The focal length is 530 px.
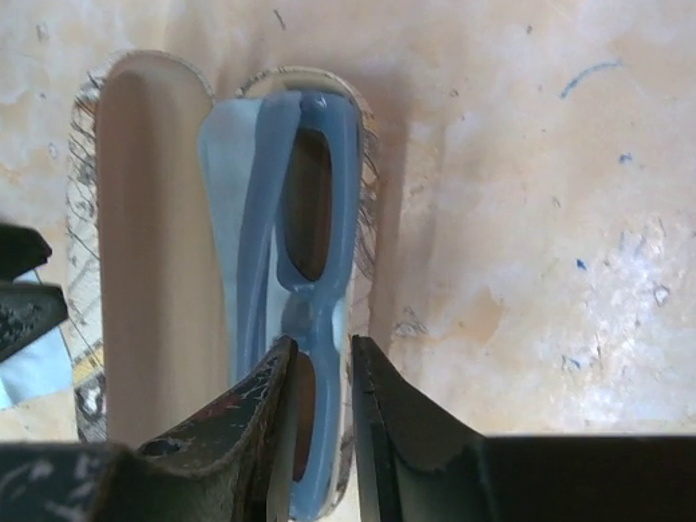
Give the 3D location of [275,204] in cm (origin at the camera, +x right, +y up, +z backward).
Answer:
(-2.1, 1.7, -15.3)

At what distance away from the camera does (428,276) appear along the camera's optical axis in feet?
0.61

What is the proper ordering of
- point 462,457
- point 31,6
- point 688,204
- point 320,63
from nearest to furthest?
point 462,457
point 688,204
point 320,63
point 31,6

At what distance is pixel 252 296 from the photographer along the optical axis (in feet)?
0.53

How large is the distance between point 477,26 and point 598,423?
13.9 centimetres

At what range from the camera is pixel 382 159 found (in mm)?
184

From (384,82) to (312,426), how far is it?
11.8 centimetres

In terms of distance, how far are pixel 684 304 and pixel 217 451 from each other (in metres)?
0.16

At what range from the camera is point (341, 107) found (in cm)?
15.0

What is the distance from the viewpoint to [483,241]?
0.588 ft

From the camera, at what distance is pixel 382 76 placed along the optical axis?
0.585ft

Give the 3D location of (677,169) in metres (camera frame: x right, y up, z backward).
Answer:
(0.100, 0.028, -0.159)

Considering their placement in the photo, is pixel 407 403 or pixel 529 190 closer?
pixel 407 403

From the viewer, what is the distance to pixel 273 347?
133mm

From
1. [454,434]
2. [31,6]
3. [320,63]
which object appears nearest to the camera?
[454,434]

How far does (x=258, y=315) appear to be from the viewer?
16.4 cm

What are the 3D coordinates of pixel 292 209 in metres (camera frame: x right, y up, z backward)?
(-0.017, 0.016, -0.164)

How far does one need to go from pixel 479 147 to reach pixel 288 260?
73 millimetres

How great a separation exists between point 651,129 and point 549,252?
47 millimetres

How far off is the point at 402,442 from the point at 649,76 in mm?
141

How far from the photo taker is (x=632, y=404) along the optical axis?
0.18 m

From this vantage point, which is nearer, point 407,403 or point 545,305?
point 407,403

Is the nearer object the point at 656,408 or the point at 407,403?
the point at 407,403
